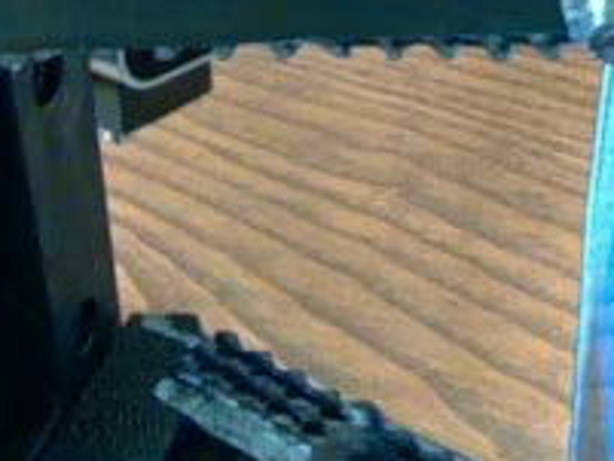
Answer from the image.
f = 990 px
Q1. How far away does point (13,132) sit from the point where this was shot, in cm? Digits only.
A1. 12.1

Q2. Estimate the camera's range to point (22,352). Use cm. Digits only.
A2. 14.0

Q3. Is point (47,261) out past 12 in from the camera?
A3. No.

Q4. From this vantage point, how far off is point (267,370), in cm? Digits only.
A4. 15.6

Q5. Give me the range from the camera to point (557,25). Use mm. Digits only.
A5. 71

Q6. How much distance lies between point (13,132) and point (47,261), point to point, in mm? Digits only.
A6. 19

